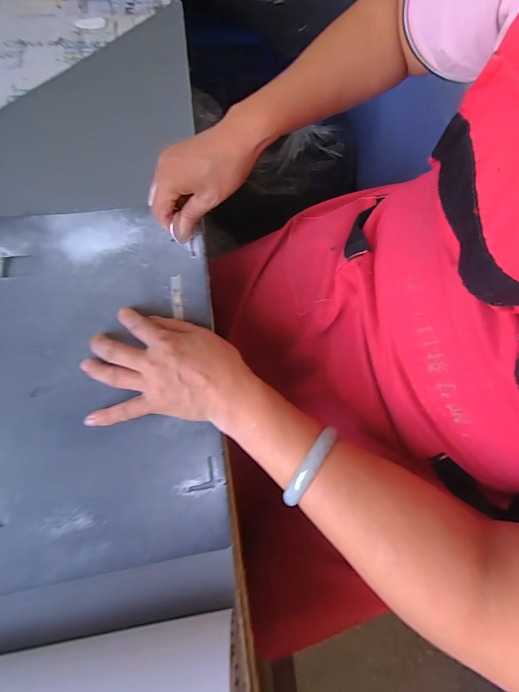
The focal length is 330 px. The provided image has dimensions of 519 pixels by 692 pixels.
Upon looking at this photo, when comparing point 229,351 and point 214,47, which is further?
point 214,47

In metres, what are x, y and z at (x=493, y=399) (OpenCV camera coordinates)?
(0.175, 0.036, 0.249)

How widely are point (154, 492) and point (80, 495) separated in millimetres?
64

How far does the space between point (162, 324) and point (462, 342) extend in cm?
26.6

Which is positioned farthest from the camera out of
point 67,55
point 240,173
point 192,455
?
point 67,55

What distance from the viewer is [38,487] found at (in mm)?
324

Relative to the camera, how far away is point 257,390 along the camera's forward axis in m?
0.30

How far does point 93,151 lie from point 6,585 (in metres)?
0.57

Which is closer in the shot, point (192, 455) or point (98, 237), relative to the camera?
point (192, 455)

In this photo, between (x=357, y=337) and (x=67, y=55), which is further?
(x=67, y=55)

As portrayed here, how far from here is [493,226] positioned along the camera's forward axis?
171mm

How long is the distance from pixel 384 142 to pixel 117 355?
89.4 centimetres

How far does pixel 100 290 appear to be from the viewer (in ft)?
1.17

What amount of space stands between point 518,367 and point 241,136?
0.28m

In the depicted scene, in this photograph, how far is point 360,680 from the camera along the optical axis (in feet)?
3.28

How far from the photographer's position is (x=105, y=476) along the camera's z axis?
1.080 feet

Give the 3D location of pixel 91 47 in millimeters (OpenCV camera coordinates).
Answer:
(-246, -439, 427)

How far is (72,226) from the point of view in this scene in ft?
1.21

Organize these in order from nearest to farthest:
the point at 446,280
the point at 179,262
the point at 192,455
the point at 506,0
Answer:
the point at 506,0 < the point at 446,280 < the point at 192,455 < the point at 179,262

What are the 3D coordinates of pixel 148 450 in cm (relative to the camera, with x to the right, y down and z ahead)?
(-10.2, 9.1, 33.3)

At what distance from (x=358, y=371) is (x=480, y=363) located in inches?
4.78

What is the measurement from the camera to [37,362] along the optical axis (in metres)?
0.34

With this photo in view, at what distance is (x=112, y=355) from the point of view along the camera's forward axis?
307 mm
